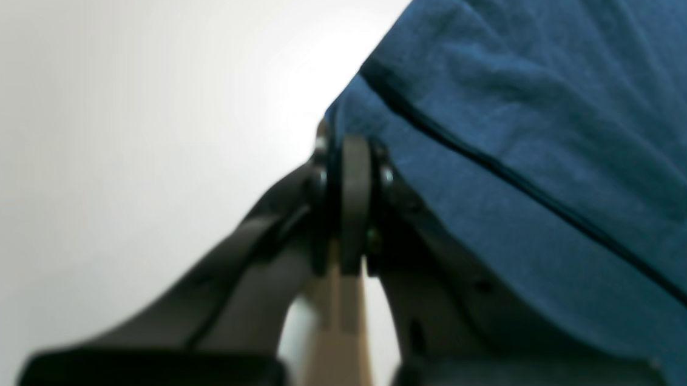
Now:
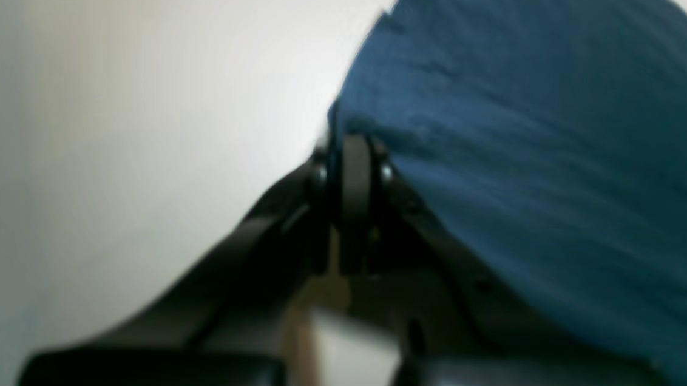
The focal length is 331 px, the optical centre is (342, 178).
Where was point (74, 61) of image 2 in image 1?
[41, 2]
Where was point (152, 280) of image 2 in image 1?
hidden
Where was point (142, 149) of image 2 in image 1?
[131, 148]
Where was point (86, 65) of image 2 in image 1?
[58, 9]
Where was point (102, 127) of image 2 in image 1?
[73, 107]
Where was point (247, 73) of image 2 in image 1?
[295, 44]
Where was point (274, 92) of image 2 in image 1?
[332, 77]
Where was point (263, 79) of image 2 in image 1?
[317, 57]
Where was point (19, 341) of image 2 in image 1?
out of view
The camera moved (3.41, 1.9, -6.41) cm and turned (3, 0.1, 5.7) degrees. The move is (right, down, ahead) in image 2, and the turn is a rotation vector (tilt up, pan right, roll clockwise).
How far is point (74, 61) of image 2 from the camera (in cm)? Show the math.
Same point in image 1: (41, 2)
Lens distortion: small
With the camera's turn undone = (41, 2) rotated by (-3, -0.1, -5.7) degrees = (32, 53)
Shift in x = 32 - 74 = -42 px
Pixels from centre = 32 - 342 = -310 px
Depth = (focal length · move right - pixels from centre · move ahead) / shift = (331 · 3.41 - (-310) · (-6.41)) / (-42) = (1128.71 - 1987.1) / (-42) = -858.39 / (-42) = 20.4 cm
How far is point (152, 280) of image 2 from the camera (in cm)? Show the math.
Same point in image 1: hidden, so can't triangulate
Depth by eye ≈ 16.0 cm
